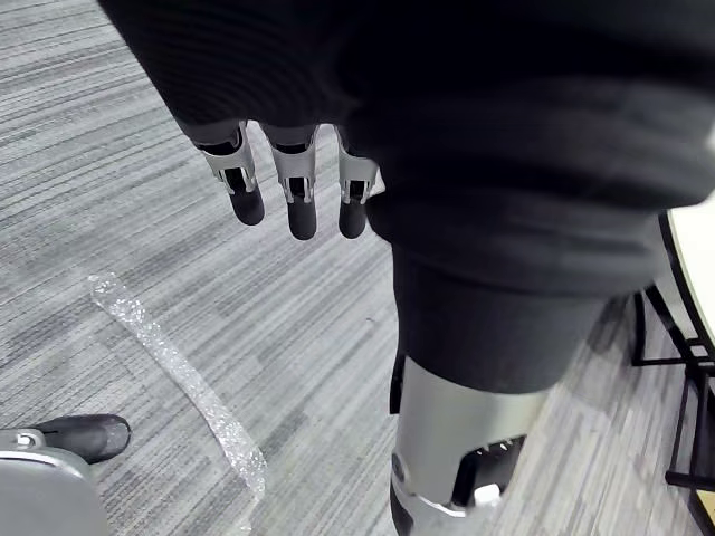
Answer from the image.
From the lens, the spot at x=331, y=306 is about 696 mm away.
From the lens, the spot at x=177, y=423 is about 518 mm away.
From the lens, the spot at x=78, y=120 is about 558 mm away.
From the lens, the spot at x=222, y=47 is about 65 mm away.
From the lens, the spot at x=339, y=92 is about 63 mm away.
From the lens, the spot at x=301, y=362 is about 633 mm away.
